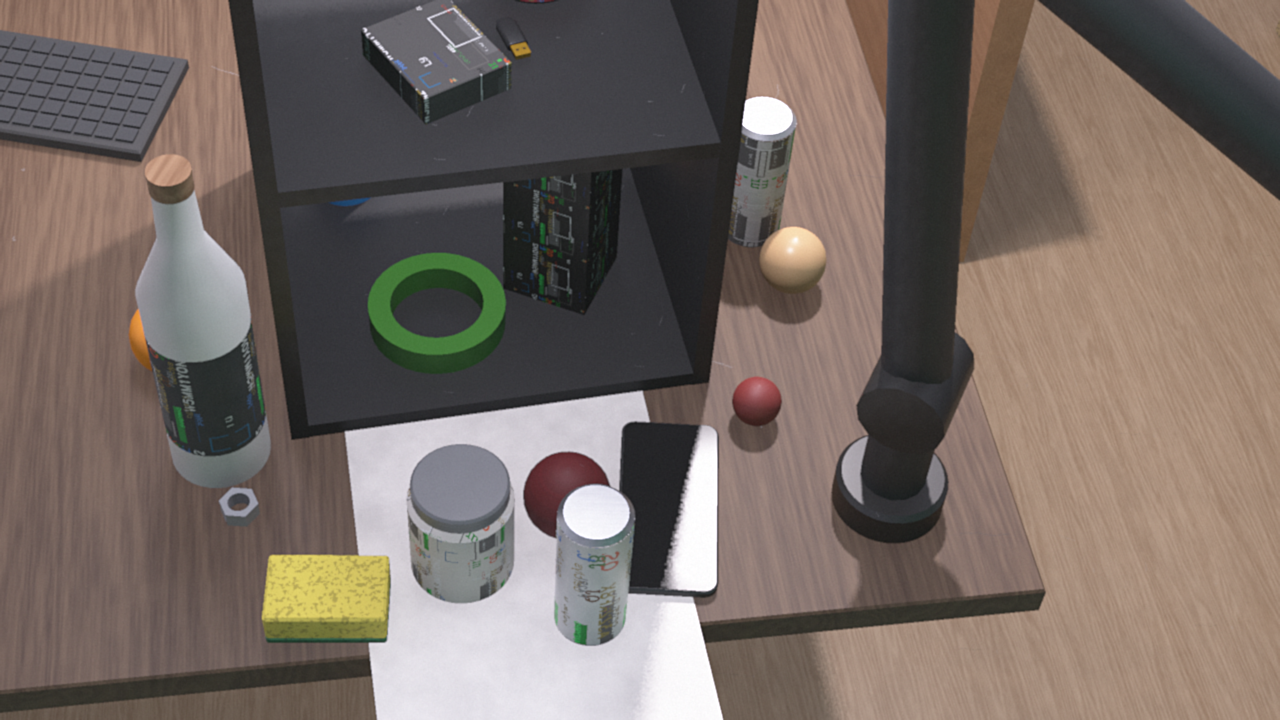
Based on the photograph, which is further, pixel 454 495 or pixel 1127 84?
pixel 1127 84

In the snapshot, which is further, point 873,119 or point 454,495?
point 873,119

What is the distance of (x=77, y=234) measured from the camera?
1595mm

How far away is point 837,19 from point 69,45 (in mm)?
733

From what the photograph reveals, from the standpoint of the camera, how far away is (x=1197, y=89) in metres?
1.04

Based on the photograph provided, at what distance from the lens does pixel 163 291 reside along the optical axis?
1279 millimetres

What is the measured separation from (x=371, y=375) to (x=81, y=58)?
1.549ft

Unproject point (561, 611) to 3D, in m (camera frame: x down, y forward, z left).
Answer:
(0.180, 1.337, 0.056)

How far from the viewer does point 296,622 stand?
1324 millimetres

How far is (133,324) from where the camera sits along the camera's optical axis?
1468 mm

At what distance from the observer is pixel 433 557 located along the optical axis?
4.363ft

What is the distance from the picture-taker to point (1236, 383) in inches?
98.10

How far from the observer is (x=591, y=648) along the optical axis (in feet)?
4.45

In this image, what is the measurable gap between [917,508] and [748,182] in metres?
0.33

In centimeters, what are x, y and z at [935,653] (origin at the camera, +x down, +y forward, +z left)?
(34.5, 219.3, -34.8)

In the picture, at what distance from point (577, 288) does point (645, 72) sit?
228mm

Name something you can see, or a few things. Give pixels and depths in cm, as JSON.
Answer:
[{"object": "sponge", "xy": [327, 599], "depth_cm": 133.4}, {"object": "box", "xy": [436, 60], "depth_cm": 132.0}]

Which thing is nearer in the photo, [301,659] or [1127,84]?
[301,659]
